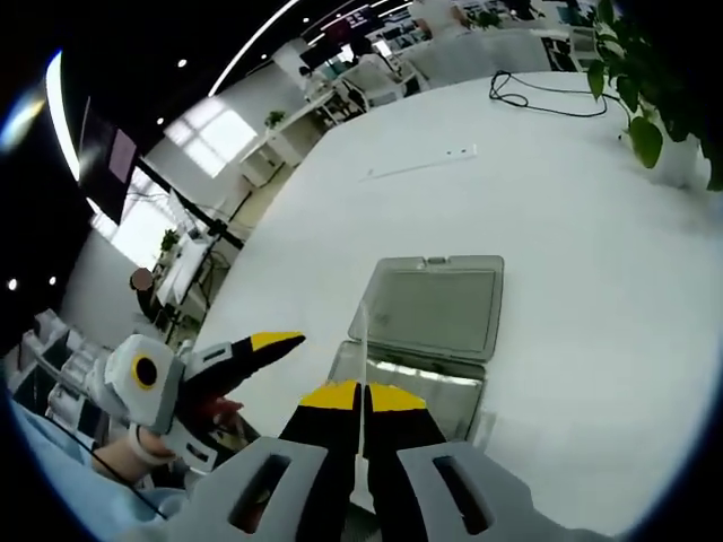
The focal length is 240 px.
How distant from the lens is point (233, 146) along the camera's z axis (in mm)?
3994

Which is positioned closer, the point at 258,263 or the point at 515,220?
the point at 515,220

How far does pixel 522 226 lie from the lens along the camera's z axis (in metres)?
0.258

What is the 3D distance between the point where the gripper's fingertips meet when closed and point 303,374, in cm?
23.9

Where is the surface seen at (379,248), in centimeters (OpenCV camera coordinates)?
(2.7, -4.4, 38.2)

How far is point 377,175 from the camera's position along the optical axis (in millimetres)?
517

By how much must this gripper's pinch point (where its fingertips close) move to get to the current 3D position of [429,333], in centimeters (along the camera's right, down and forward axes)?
(6.5, -0.2, 10.9)

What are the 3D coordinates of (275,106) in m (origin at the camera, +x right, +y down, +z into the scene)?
(-2.084, -4.048, 4.376)

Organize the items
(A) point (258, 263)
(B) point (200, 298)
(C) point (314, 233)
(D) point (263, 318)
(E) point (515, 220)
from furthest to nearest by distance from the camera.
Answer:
(B) point (200, 298)
(A) point (258, 263)
(C) point (314, 233)
(D) point (263, 318)
(E) point (515, 220)

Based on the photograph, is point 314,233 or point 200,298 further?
point 200,298

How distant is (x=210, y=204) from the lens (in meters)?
3.897

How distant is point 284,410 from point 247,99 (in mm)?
6115

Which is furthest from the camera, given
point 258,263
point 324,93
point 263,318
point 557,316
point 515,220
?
point 324,93

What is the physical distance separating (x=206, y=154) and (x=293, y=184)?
456.9 cm

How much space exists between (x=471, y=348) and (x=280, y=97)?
6.459m

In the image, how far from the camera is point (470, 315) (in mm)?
222

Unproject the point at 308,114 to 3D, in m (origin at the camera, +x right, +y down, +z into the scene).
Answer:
(-0.928, -2.807, 3.393)

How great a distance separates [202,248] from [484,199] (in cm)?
88.1

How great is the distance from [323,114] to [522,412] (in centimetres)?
427.9

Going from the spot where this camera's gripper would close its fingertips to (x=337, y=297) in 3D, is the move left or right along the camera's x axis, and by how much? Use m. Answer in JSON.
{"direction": "left", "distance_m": 0.044}

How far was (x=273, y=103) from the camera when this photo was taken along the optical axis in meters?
4.334

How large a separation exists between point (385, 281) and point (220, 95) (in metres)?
5.991

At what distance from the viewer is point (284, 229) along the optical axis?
0.633 metres

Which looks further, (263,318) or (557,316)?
(263,318)

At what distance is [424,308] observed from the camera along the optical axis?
0.839 feet

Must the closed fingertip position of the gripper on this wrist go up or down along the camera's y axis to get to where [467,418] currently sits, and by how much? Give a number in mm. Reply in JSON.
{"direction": "down", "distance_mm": 77}

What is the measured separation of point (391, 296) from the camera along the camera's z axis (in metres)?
0.288
